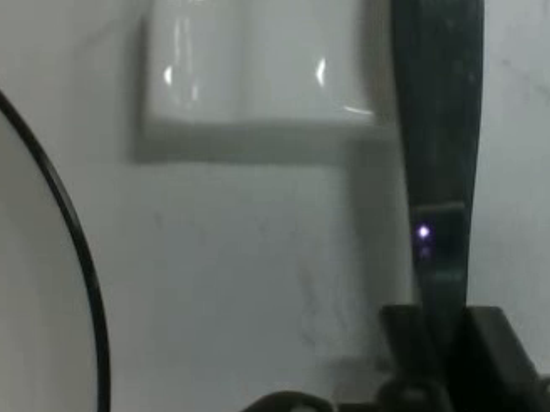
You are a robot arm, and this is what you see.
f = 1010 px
**Question:** Okay, the spot at pixel (x=213, y=322) versus the knife at pixel (x=440, y=30): which one's closer to the camera?
**Answer:** The knife at pixel (x=440, y=30).

**Question:** From this vantage point, how far off is the spot at pixel (x=495, y=186) in centimeters?
**Answer:** Around 22.4 centimeters.

**Question:** I want to know how far the spot at pixel (x=373, y=106) is from the camera. Report lengths in centimeters.
**Answer:** Around 21.1 centimeters.

**Question:** i need the depth for the spot at pixel (x=374, y=379)
Report lengths in centimeters.
**Answer:** Around 21.7 centimeters.

**Question:** What's the range from the camera to the spot at pixel (x=171, y=69) in centimeters?
**Answer:** Around 21.2 centimeters.

